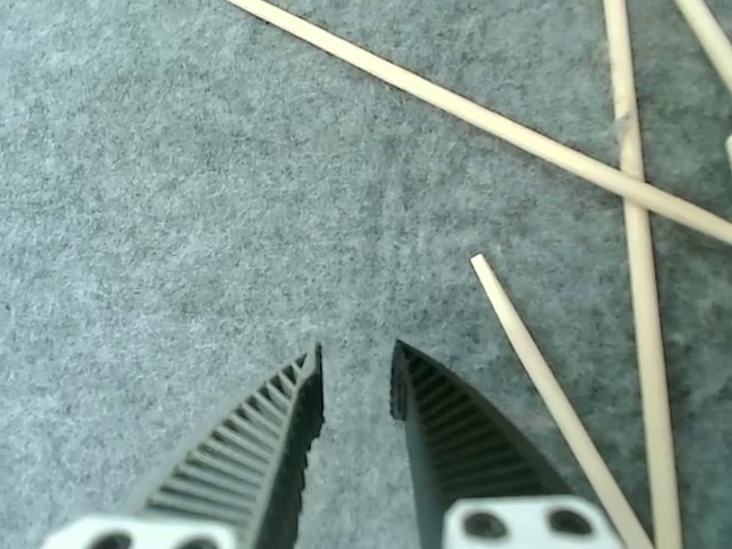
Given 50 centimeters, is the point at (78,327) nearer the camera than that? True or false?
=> True
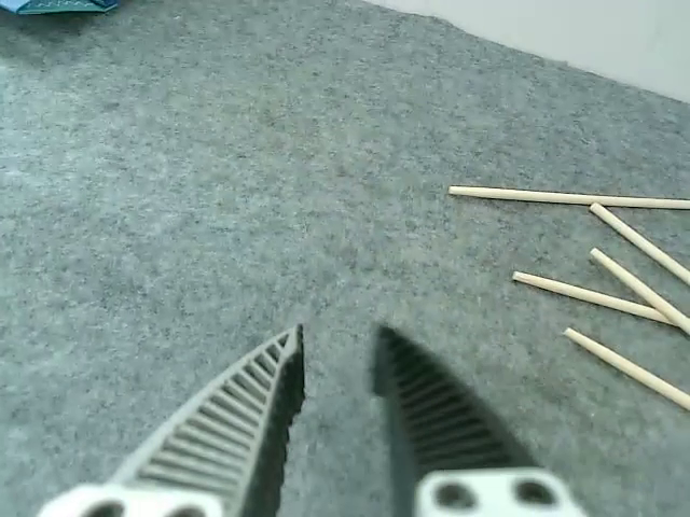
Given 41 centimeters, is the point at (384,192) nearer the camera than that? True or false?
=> True
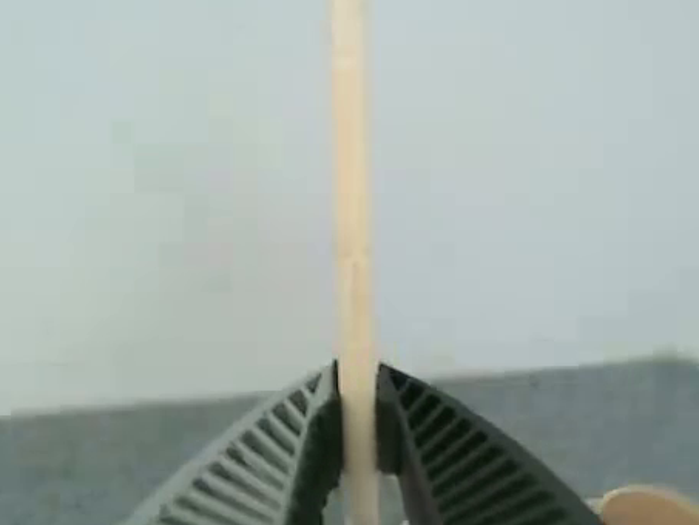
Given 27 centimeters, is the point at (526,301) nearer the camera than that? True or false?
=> False
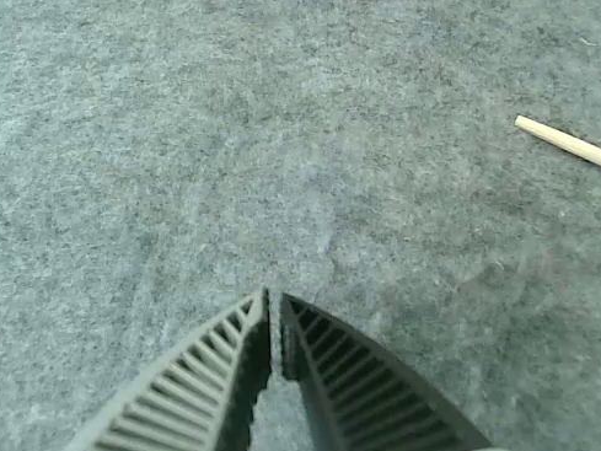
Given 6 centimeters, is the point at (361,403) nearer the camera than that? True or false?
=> False
